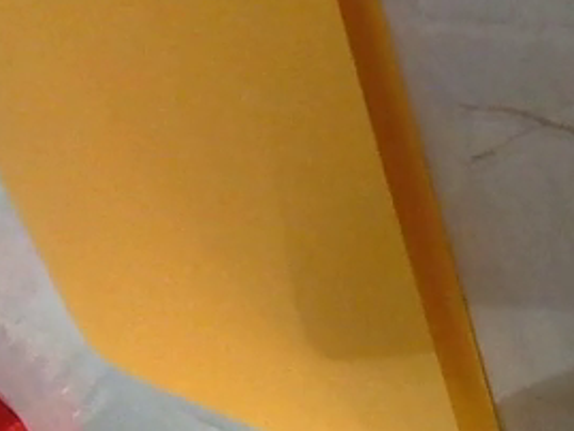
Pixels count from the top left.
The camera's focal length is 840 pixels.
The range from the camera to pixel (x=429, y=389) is 9.6 centimeters.
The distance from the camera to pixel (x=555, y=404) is 8.1 centimeters.
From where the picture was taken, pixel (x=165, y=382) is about 17.0 centimeters away.
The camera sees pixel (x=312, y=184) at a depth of 8.9 centimeters.
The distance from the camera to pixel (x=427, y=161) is 7.4 centimeters.
